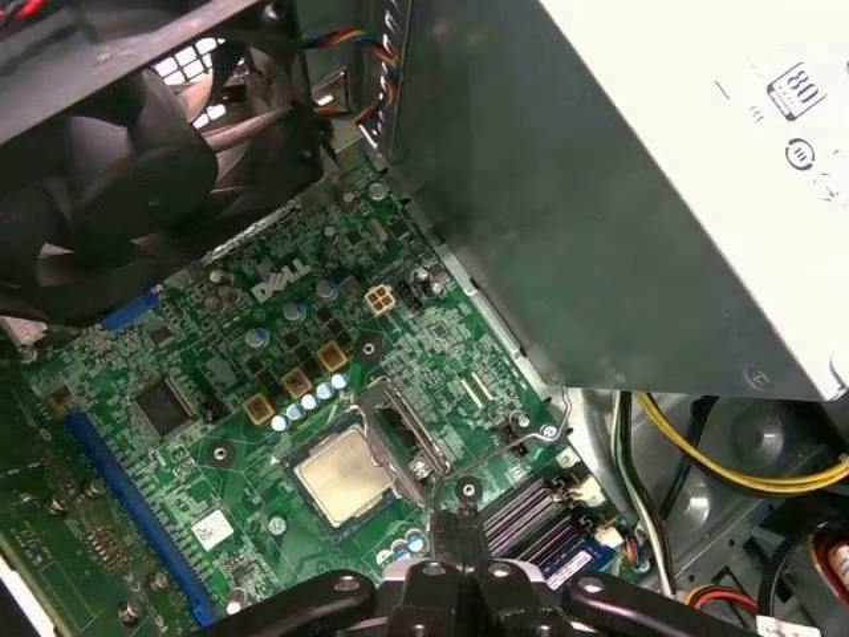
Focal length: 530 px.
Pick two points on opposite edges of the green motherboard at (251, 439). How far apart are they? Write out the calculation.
Physical size ≈ 17.9 cm
Opposite edges: (29, 579), (472, 302)
Apparent size = √((472 - 29)² + (579 - 302)²) = 522 px
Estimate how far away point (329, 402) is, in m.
0.224
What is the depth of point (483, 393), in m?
0.234
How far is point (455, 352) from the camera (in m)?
0.234
